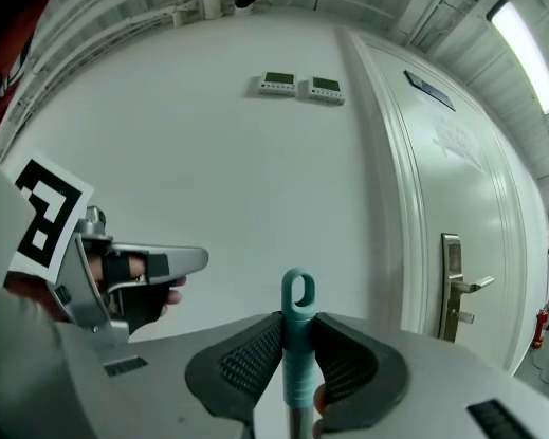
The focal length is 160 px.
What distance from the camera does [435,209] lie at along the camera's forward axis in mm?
276

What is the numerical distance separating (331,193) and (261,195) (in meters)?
0.122

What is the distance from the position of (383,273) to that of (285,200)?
0.221m

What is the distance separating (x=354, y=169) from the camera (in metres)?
0.286

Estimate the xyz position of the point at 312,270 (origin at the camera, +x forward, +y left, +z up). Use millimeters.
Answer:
(240, -59, -81)

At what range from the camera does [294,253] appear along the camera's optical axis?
0.246 meters

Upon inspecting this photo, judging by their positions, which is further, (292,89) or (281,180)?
(292,89)

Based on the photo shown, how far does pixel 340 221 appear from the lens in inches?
10.23

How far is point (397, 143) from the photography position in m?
0.281

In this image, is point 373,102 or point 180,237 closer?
point 180,237

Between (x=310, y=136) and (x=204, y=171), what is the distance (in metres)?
0.212

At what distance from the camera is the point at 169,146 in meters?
0.291

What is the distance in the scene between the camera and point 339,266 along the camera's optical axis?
0.242 meters

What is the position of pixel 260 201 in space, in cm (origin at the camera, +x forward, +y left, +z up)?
(26.5, 2.3, 3.0)

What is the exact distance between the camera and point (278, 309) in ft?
0.737

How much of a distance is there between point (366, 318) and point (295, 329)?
8.59 inches

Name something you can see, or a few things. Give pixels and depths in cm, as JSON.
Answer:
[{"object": "mop", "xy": [298, 358], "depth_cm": 8.8}]

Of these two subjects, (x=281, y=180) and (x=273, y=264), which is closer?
(x=273, y=264)
